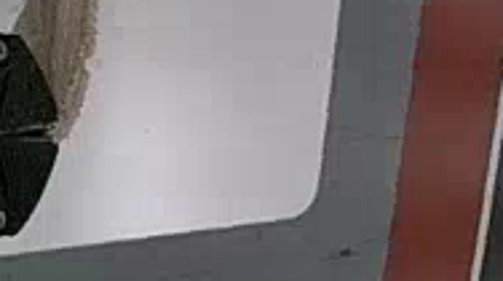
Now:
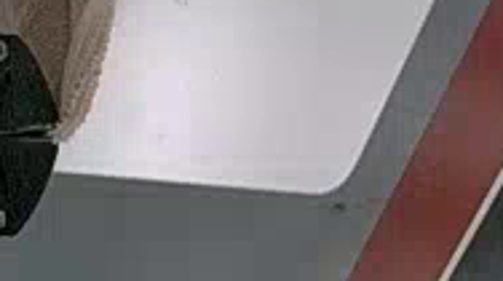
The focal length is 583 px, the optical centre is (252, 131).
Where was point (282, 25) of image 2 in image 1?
[198, 65]
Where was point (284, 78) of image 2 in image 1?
[217, 115]
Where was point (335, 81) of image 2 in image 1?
[269, 106]
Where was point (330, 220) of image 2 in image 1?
[339, 270]
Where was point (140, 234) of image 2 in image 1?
out of view
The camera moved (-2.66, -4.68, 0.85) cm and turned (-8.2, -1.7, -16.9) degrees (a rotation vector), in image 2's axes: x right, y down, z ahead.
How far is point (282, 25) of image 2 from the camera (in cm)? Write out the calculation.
Same point in image 1: (198, 65)
Lens distortion: small
With the camera's turn undone = (198, 65) rotated by (8.2, 1.7, 16.9) degrees = (248, -31)
Disparity in y = -31 - 25 = -56 px
Pixels from centre = -31 - 131 = -162 px
Depth = (focal length * move down - pixels from centre * move ahead) / disparity = (583 * (-4.68) - (-162) * 0.85) / (-56) = (-2728.44 - (-137.7)) / (-56) = -2590.74 / (-56) = 46.3 cm
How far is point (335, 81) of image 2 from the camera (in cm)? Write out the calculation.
Same point in image 1: (269, 106)
Lens distortion: small
With the camera's turn undone = (269, 106) rotated by (8.2, 1.7, 16.9) degrees = (306, 31)
Disparity in y = 31 - 81 = -50 px
Pixels from centre = 31 - 131 = -100 px
Depth = (focal length * move down - pixels from centre * move ahead) / disparity = (583 * (-4.68) - (-100) * 0.85) / (-50) = (-2728.44 - (-85)) / (-50) = -2643.44 / (-50) = 52.9 cm
